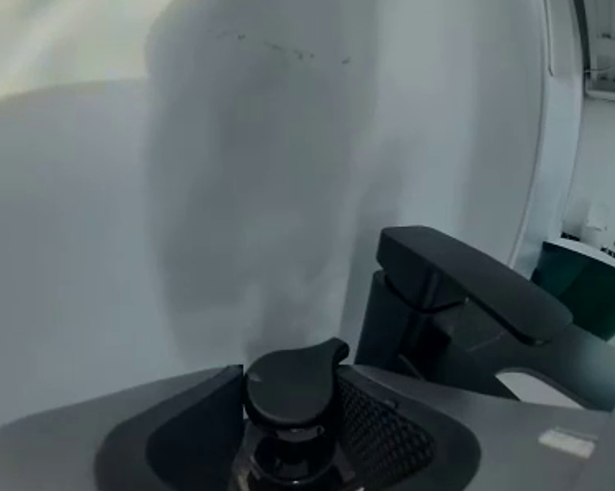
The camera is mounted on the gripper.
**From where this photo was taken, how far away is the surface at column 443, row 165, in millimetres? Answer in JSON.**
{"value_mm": 217}

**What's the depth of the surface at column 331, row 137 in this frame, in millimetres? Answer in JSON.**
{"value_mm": 136}

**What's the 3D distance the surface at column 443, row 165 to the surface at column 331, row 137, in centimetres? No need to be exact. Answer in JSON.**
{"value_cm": 14}

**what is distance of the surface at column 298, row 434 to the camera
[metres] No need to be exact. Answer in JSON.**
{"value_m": 0.08}

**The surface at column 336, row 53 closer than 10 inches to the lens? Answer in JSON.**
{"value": true}

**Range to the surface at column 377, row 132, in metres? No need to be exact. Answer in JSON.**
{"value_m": 0.16}

